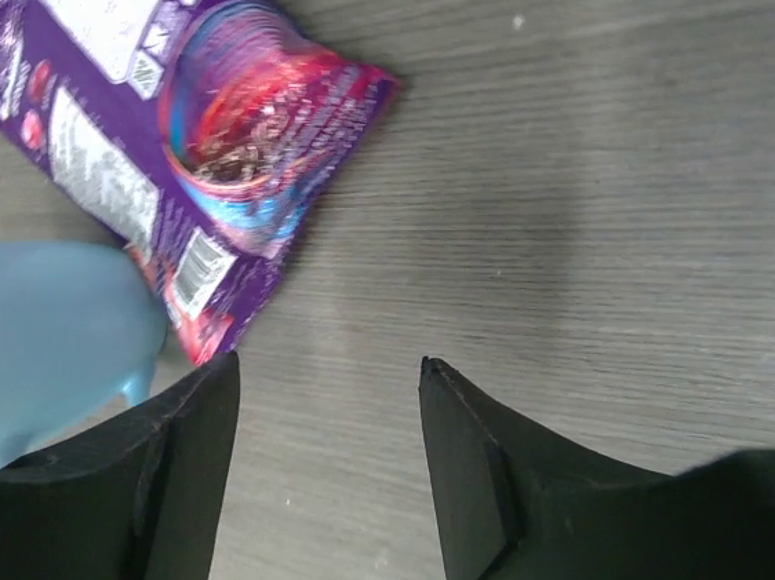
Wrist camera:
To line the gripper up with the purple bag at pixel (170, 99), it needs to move 5 cm left.
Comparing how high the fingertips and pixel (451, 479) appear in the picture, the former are higher.
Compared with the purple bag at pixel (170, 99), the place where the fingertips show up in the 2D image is lower.
